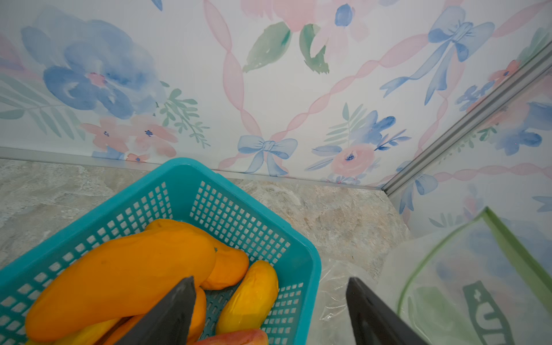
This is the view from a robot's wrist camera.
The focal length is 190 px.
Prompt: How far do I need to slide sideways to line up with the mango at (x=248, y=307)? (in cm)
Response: Just about 3.1 cm to the left.

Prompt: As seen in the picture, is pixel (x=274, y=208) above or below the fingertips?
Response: In the picture, pixel (x=274, y=208) is above the fingertips.

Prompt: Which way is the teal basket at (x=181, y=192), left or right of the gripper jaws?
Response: The answer is left.

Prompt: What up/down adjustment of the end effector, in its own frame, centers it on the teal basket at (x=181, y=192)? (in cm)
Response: It's 7.2 cm down in the gripper's frame.

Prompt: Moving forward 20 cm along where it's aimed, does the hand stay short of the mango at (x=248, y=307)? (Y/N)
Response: N

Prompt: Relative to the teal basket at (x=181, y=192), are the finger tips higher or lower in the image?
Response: The finger tips are lower in the image.

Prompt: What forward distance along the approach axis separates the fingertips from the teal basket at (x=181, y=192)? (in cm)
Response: Approx. 20.0 cm.

